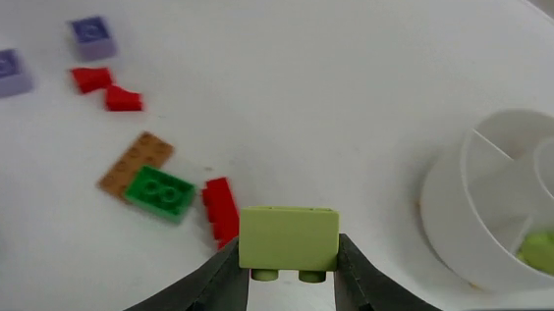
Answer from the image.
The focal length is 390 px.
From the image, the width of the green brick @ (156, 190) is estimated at 3.4 cm.
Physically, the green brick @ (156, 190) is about 5.0 cm in length.
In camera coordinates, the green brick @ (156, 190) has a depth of 32.1 cm.
